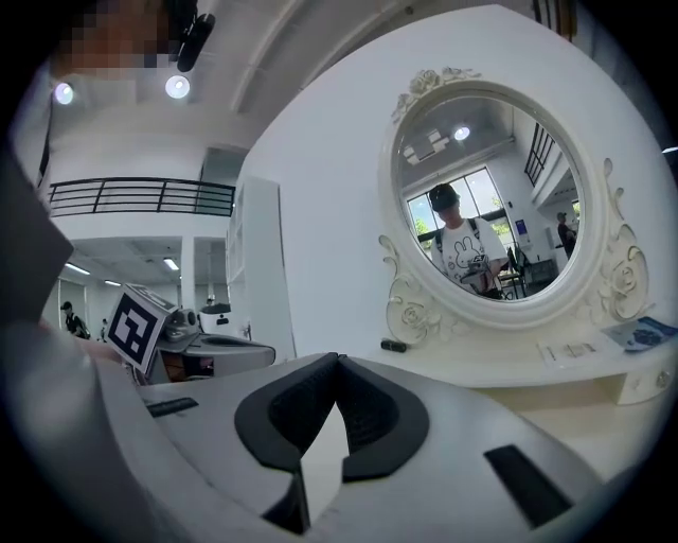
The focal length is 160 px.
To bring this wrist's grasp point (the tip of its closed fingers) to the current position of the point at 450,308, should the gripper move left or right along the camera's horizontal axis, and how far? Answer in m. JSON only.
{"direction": "right", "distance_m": 0.249}

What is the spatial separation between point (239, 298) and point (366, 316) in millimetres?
1278

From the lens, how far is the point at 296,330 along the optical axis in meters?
0.907

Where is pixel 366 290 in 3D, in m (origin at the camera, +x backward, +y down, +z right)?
(-0.527, 0.065, 0.090)

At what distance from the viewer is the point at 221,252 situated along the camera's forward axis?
11.315 feet

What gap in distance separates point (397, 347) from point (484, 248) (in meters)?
0.313

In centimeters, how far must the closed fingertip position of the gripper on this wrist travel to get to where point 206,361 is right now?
12.8

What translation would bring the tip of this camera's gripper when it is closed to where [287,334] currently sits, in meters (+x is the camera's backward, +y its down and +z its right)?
(-0.813, 0.341, -0.308)

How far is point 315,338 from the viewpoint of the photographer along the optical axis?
759 mm

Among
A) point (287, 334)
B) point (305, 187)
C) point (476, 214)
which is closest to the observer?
point (476, 214)

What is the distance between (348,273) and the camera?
1.923 feet

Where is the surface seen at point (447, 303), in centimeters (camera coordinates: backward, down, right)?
(-30.6, 7.3, 23.6)

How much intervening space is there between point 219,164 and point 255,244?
4.429m

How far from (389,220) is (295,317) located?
762 mm

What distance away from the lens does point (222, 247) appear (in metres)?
3.146

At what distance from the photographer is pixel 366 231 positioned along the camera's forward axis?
51.9 cm

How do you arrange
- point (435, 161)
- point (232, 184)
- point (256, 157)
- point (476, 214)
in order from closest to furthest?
point (476, 214) → point (435, 161) → point (256, 157) → point (232, 184)

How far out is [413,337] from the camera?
0.371 metres

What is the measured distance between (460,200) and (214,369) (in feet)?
1.693

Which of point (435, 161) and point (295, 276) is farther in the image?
point (295, 276)

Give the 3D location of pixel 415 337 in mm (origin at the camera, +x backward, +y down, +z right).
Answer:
(-367, 171, 195)

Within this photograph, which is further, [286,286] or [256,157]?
[256,157]

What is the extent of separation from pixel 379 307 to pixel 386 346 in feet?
0.406

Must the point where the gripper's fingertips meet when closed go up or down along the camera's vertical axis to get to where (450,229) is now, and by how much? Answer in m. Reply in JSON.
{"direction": "up", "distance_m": 0.148}

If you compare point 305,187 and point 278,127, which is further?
point 278,127

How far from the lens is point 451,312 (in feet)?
1.013

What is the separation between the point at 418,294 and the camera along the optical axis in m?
0.366
